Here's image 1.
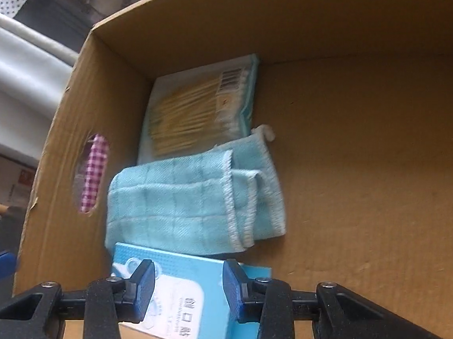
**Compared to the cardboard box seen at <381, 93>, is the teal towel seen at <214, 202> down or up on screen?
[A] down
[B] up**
[A] down

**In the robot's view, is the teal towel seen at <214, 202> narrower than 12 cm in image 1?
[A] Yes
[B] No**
[A] Yes

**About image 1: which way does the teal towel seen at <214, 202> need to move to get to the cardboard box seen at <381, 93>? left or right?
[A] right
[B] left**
[A] right

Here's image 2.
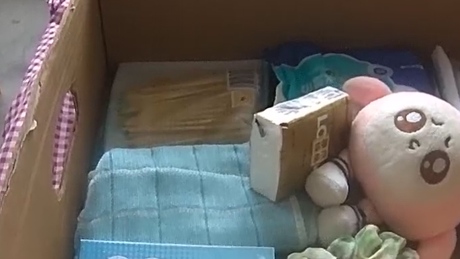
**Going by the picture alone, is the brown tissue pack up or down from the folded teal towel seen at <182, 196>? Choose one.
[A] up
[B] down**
[A] up

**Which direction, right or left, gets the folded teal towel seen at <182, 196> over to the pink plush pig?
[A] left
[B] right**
[B] right

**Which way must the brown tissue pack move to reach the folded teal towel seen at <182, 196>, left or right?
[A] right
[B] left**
[B] left

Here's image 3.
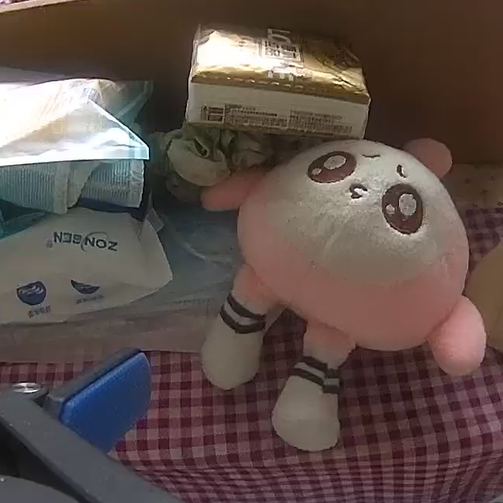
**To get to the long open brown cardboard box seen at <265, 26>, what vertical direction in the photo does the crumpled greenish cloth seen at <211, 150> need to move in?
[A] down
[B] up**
[B] up

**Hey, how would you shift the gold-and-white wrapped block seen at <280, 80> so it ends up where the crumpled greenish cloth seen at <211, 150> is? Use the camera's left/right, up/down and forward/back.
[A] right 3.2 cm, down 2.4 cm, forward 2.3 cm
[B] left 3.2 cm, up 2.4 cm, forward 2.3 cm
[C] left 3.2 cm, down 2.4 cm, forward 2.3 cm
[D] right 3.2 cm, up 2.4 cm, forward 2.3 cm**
[C] left 3.2 cm, down 2.4 cm, forward 2.3 cm

